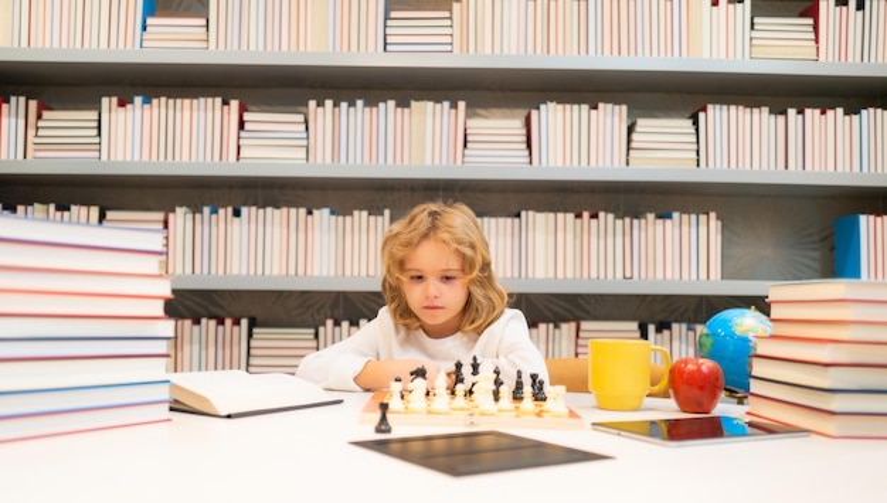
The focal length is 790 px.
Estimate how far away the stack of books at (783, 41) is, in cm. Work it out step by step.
Opposite edges: (750, 38), (815, 38)
True size ≈ 23.7 cm
Size in pixels = 815 - 750 = 65 px
Distance = focal length * true size / size in pixels = 790 * 23.7 / 65 = 288.0 cm
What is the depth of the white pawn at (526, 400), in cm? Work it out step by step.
Opposite edges: (526, 386), (526, 414)
True size ≈ 3.6 cm
Size in pixels = 414 - 386 = 28 px
Distance = focal length * true size / size in pixels = 790 * 3.6 / 28 = 101.6 cm
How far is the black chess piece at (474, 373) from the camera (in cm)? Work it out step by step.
Opposite edges: (475, 355), (470, 396)
True size ≈ 7.0 cm
Size in pixels = sqrt((475 - 470)^2 + (396 - 355)^2) = 41 px
Distance = focal length * true size / size in pixels = 790 * 7.0 / 41 = 134.9 cm
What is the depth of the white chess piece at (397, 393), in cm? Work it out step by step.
Opposite edges: (396, 378), (399, 412)
True size ≈ 4.6 cm
Size in pixels = sqrt((399 - 396)^2 + (412 - 378)^2) = 34 px
Distance = focal length * true size / size in pixels = 790 * 4.6 / 34 = 106.9 cm
